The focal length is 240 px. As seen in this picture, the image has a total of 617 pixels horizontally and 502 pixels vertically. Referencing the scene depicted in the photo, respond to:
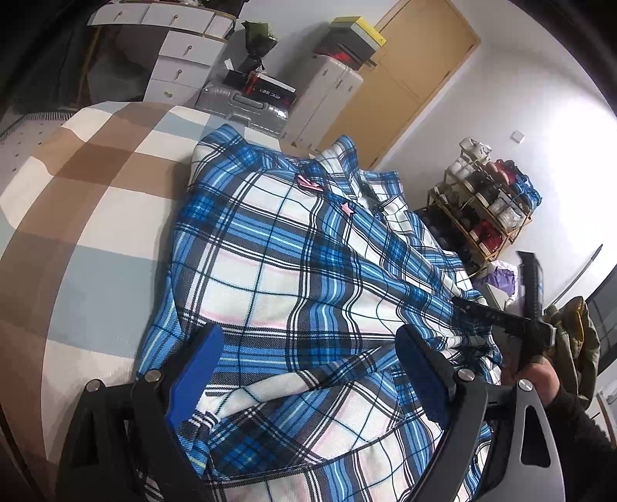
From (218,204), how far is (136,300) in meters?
0.08

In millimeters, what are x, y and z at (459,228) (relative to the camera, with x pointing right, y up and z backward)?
(894, 216, -1200)

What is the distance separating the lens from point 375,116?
1683mm

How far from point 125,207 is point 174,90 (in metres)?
1.25

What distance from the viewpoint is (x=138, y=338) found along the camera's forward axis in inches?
3.70

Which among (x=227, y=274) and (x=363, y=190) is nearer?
(x=227, y=274)

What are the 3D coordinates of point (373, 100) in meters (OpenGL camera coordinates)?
(0.524, 1.328, -1.550)

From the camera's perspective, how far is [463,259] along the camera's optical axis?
1223 millimetres

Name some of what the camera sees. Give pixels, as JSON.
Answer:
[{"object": "plaid shirt", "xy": [309, 278]}, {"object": "checked bed cover", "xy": [96, 216]}]

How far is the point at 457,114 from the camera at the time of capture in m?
1.42

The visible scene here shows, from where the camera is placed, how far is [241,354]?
11.3 cm

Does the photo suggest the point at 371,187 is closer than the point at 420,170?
Yes

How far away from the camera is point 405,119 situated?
1.73 meters

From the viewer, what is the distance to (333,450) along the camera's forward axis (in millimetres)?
98

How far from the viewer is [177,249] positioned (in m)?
0.12

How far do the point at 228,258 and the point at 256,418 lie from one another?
0.291 ft

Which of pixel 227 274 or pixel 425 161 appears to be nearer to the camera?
pixel 227 274

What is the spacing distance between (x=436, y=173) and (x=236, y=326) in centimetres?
197.9
